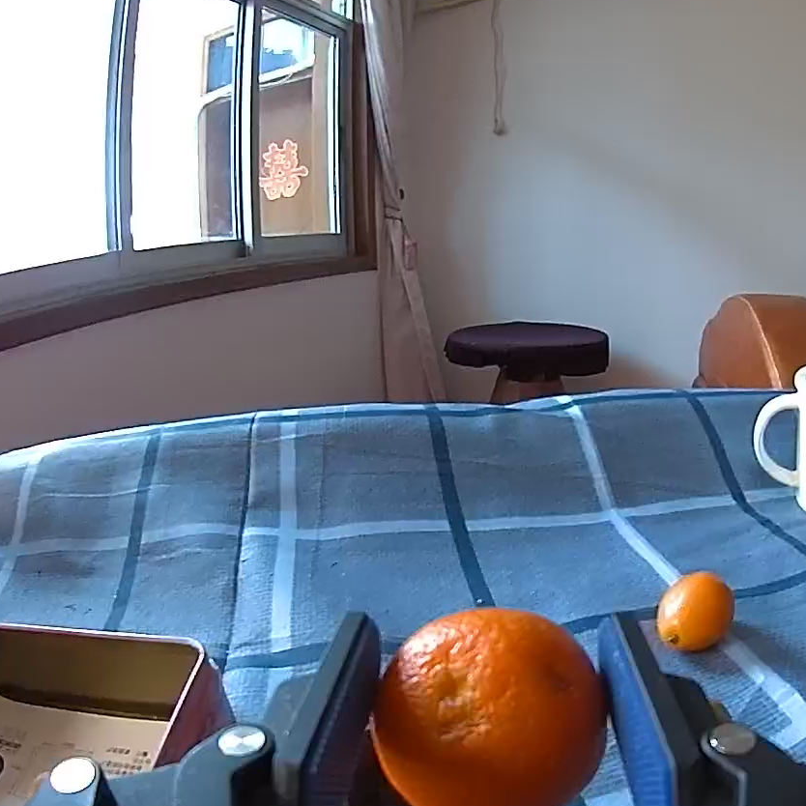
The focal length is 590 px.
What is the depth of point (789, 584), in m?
0.305
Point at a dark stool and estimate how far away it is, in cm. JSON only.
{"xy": [533, 354], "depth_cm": 200.3}
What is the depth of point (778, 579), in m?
0.310
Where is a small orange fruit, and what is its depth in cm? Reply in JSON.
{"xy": [695, 611], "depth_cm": 25.1}
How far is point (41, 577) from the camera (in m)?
0.292
